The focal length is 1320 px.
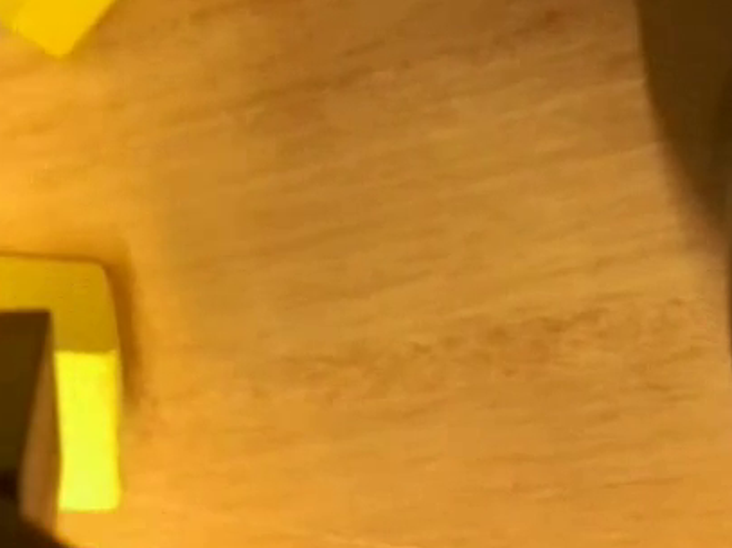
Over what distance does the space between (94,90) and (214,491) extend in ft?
0.27

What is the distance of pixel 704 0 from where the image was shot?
205mm

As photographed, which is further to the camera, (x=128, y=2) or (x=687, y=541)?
(x=687, y=541)

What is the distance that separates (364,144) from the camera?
0.712 ft

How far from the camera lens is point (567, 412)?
24.0cm

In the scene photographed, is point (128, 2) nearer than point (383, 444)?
Yes

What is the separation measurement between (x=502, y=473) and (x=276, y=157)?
7.5cm

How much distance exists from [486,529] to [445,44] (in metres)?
0.10

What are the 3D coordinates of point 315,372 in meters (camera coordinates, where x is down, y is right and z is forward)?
(0.018, -0.009, 0.238)

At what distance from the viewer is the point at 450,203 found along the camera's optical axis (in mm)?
222

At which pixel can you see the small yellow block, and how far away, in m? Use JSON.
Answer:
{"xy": [90, 421], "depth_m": 0.216}

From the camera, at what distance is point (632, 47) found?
8.19 inches

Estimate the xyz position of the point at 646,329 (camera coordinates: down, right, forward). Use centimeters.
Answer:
(1.0, 4.8, 23.2)

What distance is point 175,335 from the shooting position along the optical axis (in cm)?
23.6

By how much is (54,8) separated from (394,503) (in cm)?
11.8

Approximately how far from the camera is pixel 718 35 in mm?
207

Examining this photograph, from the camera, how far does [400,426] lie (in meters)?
0.24
